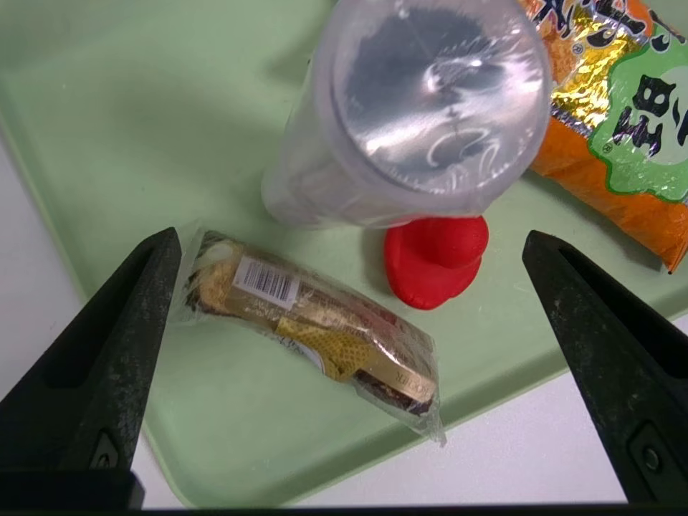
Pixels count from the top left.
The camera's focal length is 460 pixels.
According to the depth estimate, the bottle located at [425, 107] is 0.076 metres from the camera.
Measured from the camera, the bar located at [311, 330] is 0.178 metres away.
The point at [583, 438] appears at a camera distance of 0.254 metres.
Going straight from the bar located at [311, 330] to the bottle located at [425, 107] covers 0.117 metres.
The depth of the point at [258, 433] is 0.218 metres.
